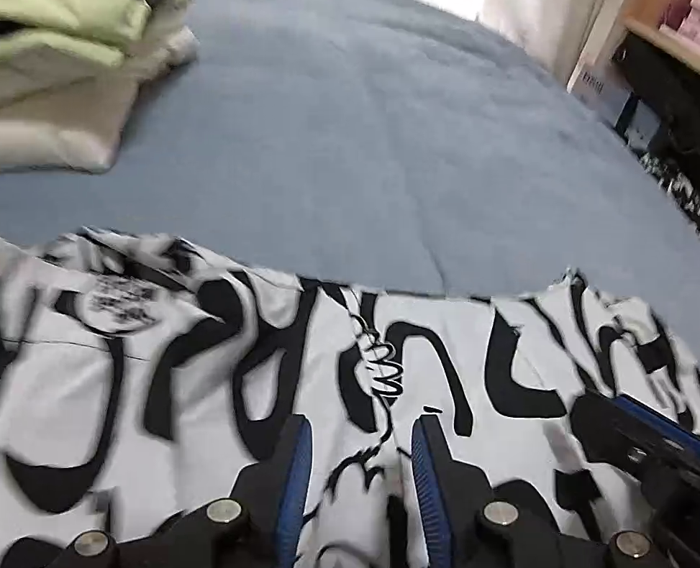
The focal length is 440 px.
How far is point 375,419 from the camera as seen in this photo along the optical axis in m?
0.21

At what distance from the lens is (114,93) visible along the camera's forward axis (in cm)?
31.8

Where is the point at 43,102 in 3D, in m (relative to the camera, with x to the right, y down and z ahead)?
(-0.251, -0.155, 0.282)

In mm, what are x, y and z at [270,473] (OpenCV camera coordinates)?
(-18, 42, 92)

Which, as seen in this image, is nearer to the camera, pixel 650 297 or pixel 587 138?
pixel 650 297

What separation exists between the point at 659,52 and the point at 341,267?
1.20 m

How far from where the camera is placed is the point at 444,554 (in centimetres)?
7.3

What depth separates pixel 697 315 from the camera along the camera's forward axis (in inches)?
14.72

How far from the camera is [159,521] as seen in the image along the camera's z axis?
15.5 cm

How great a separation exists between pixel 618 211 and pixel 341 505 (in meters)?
0.49

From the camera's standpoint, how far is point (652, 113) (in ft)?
3.07

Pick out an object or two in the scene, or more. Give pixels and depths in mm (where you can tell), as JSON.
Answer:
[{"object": "black-and-white printed garment", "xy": [84, 405], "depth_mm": 175}, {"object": "bed", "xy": [357, 117]}]

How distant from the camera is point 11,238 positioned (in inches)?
9.72

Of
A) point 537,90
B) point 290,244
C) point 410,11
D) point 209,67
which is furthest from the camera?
point 410,11

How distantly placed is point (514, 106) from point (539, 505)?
608 millimetres

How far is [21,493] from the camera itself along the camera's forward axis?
0.14m

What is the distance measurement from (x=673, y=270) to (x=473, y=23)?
0.88 meters

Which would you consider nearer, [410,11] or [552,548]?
[552,548]
